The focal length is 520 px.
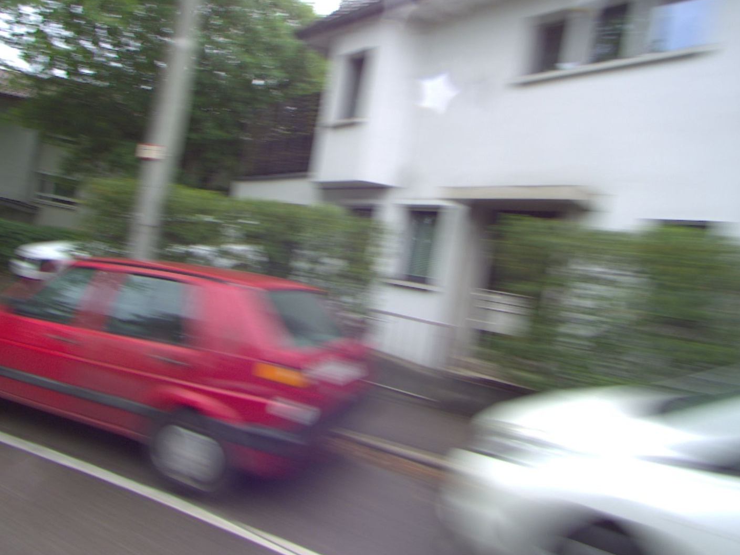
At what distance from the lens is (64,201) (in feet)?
76.1

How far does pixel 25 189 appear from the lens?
22124 mm

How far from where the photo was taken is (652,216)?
6734mm

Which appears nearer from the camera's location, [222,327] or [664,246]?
[222,327]

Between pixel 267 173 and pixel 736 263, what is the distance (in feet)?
36.3

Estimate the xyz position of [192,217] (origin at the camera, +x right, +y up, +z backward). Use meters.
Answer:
(-2.47, 0.80, -7.12)

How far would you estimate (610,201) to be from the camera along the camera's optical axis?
281 inches

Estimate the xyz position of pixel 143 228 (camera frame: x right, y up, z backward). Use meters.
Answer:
(-3.14, 0.66, -7.08)

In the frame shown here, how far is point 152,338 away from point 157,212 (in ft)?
12.5

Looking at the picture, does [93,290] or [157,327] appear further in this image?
[157,327]

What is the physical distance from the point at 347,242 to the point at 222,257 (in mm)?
1735

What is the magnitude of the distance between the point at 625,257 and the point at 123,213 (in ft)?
21.6

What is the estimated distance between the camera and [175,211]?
7145mm

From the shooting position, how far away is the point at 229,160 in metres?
15.4

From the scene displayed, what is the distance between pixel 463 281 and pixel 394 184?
2520 millimetres

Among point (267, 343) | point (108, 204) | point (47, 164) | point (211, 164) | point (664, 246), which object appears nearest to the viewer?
point (267, 343)

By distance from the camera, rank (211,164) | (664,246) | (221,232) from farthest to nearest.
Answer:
1. (211,164)
2. (221,232)
3. (664,246)

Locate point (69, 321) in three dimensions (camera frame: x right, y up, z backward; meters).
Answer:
(-2.18, -0.31, -3.66)

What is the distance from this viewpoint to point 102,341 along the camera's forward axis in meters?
3.44

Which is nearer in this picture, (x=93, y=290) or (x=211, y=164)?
(x=93, y=290)

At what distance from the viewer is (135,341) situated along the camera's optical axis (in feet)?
11.0

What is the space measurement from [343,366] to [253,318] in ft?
2.86

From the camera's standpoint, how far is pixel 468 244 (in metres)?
8.38
